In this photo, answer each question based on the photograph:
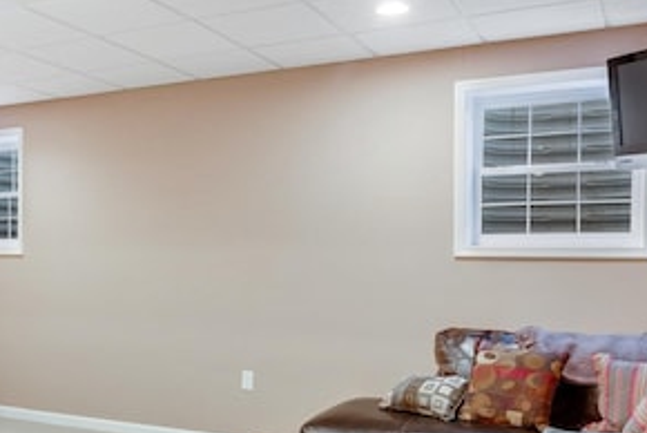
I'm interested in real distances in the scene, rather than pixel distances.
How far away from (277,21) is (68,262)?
2785 mm

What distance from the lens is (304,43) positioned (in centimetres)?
464

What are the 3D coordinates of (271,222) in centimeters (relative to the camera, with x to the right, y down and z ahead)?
(-37, 4, 524)

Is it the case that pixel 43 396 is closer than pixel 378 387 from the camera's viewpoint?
No

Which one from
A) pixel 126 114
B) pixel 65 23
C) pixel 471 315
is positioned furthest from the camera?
pixel 126 114

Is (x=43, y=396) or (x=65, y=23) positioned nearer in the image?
(x=65, y=23)

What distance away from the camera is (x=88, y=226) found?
5791 mm

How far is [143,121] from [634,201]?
10.7ft

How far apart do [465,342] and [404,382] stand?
0.47m

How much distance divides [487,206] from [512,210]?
0.14 meters

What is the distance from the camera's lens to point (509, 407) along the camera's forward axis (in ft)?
13.1

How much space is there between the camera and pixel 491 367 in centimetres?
414

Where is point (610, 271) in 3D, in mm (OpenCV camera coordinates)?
(1559, 322, 4563)

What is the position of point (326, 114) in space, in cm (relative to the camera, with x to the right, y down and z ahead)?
(0, -65, 515)

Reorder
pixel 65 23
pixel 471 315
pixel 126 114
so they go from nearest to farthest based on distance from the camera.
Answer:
pixel 65 23 < pixel 471 315 < pixel 126 114

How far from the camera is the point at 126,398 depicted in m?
5.56

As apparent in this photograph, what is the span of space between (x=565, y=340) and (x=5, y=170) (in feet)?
15.4

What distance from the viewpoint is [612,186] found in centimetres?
471

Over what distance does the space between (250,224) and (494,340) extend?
1.79 m

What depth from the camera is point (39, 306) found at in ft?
19.4

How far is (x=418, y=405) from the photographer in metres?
4.13

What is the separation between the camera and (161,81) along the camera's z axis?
5.47 metres

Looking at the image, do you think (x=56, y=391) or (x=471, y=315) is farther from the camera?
(x=56, y=391)
